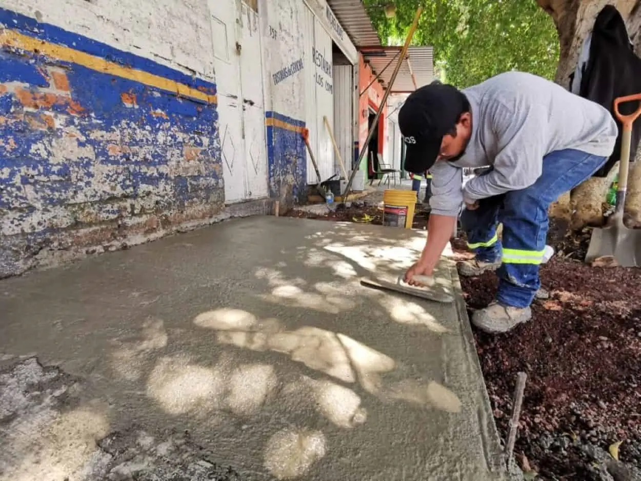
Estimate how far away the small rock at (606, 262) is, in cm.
273.4
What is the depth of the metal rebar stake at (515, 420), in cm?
83.3
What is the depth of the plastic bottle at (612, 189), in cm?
410.0
